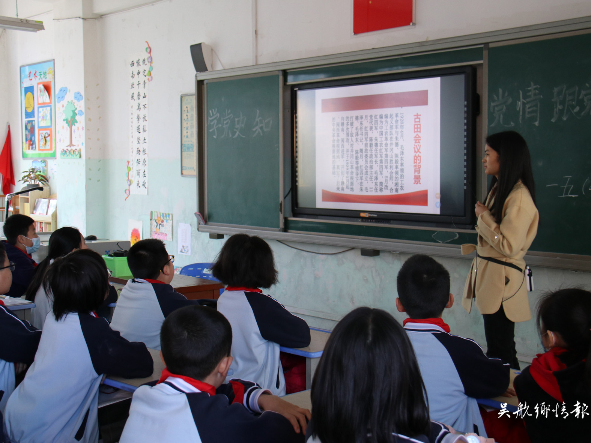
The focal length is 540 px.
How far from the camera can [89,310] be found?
68.3 inches

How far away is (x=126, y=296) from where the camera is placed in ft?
7.16

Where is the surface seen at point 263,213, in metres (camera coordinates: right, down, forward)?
(-0.25, -0.06, 4.06)

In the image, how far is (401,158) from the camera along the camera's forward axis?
10.9 ft

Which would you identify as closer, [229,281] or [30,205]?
[229,281]

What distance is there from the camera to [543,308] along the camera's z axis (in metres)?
1.42

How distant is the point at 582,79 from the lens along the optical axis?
264cm

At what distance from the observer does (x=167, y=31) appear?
4.84 m

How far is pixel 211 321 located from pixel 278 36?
321cm

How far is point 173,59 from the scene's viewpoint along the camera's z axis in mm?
4809

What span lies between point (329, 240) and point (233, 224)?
933 mm

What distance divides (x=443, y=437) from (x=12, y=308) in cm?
218

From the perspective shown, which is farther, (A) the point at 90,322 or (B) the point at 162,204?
(B) the point at 162,204

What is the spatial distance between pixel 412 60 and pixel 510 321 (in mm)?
1679

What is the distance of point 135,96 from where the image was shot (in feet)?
17.1

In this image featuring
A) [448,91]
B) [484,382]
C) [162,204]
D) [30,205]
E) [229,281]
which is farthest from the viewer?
[30,205]

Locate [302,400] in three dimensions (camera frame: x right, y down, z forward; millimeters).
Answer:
(20, 508, 1521)

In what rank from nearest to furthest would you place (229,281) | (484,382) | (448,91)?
(484,382) → (229,281) → (448,91)

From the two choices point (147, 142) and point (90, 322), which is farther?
point (147, 142)

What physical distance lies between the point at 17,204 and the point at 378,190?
5.25 meters

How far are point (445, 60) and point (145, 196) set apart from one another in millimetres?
3251

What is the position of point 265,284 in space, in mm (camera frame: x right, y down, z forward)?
(-116, 242, 2055)

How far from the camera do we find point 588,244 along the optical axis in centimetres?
268
